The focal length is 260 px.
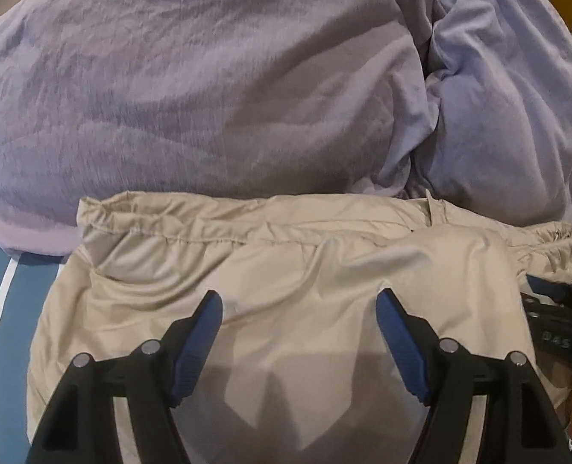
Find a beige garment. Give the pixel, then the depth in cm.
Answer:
(283,283), 13.2 cm

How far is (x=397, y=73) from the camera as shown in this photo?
0.19m

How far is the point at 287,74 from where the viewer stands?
0.534 feet

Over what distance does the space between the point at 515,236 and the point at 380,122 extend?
205 millimetres

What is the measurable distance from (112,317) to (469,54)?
34.6 cm

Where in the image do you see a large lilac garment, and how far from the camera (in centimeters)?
(215, 87), 15.0 centimeters

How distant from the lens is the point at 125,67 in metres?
0.13

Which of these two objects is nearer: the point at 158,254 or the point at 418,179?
the point at 158,254

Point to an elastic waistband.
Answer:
(224, 228)

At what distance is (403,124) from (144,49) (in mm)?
227

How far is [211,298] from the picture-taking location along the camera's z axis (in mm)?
106

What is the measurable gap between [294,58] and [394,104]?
10.7cm

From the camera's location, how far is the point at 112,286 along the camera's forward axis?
0.439ft

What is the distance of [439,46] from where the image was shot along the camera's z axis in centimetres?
17.7

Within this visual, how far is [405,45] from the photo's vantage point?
0.18m

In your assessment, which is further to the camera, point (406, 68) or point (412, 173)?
point (412, 173)

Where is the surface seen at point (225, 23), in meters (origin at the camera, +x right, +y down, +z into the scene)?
(-0.042, -0.137, 0.130)

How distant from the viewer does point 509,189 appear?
21.1 centimetres

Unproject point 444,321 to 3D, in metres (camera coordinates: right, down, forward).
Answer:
(0.078, 0.045, 0.108)

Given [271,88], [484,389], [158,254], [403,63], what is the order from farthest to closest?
[403,63]
[271,88]
[158,254]
[484,389]
